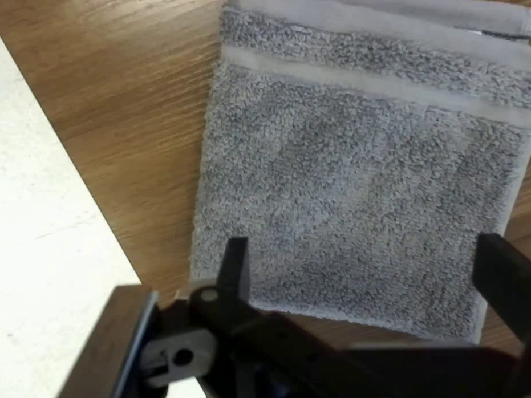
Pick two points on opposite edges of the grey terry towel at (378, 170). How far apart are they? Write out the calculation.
Physical span: about 16.5 cm
Endpoints: (205, 136), (514, 197)
Apparent span = sqrt((514 - 205)^2 + (197 - 136)^2) = 315 px
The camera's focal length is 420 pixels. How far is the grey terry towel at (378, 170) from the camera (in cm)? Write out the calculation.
Distance = focal length * physical span / apparent span = 420 * 16.5 / 315 = 22.0 cm
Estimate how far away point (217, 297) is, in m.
0.11
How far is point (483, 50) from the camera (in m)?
0.20
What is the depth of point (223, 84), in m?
0.21
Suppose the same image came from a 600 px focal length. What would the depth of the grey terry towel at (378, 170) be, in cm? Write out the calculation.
Distance = focal length * physical span / apparent span = 600 * 16.5 / 315 = 31.4 cm
